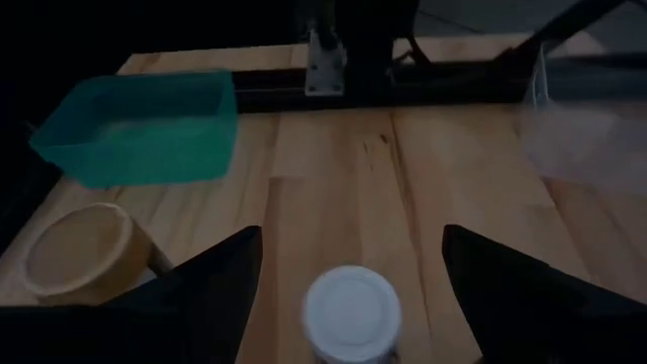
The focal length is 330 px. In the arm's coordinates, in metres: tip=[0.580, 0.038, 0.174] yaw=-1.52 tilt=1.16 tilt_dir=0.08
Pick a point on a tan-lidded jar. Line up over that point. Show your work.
Tan-lidded jar: at (87, 252)
Spot straight below the gripper: below the image
Error right in the image ≈ -0.143 m
Error up in the image ≈ 0.036 m
Image right, in the arm's axes = (cos(yaw), sin(yaw)) = (cos(-1.52), sin(-1.52)) = (0.051, -0.999)
Image up, in the arm's axes = (-sin(yaw), cos(yaw)) = (0.999, 0.051)
Move = error right × image right + error up × image up = -0.143 × (0.051, -0.999) + 0.036 × (0.999, 0.051) = (0.029, 0.145) m
New position = tip + move = (0.580, 0.038) + (0.029, 0.145) = (0.609, 0.183) m
Length of the move = √(0.029² + 0.145²) = 0.148 m
Lined up to begin with (within 0.02 m)? 0.148 ≥ 0.02, so no
